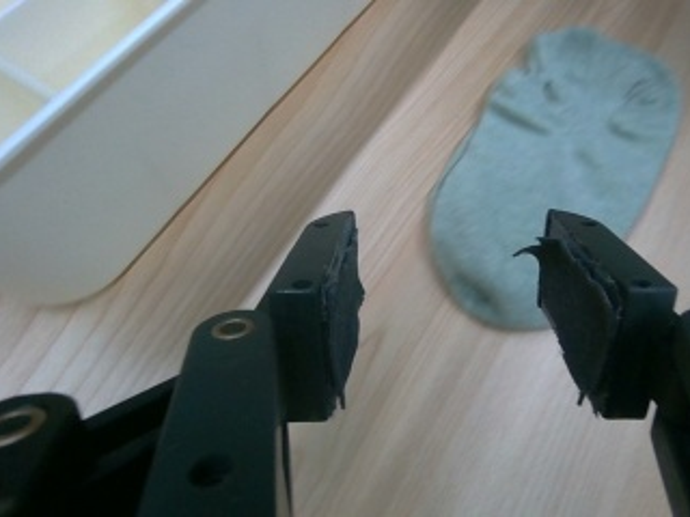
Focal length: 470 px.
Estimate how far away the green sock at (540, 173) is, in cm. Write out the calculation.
True size ≈ 8.0 cm
Endpoints: (470, 134), (632, 225)
Size in the image = √((632 − 470)² + (225 − 134)²) = 186 px
Distance from the camera = focal length × true size / size in the image = 470 × 8.0 / 186 = 20.2 cm
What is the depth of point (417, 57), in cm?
22.7
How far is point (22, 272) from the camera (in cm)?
12.9
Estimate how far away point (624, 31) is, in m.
0.254
